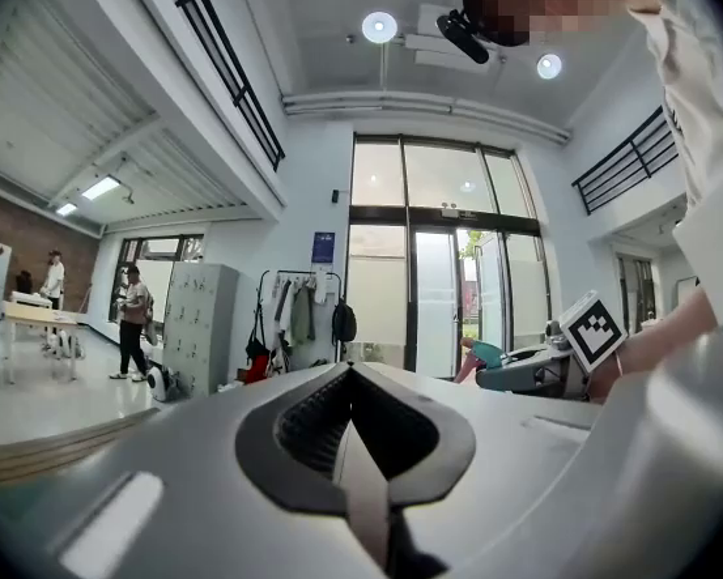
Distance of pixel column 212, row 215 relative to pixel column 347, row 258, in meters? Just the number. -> 2.29
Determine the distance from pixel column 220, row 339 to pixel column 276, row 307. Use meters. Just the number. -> 0.99
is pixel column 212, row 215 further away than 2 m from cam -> Yes.
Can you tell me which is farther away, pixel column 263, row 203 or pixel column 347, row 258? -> pixel column 347, row 258
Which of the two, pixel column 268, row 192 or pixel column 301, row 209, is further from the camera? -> pixel column 301, row 209
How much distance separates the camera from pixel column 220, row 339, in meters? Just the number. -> 2.16
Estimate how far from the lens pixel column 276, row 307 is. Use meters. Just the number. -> 2.02
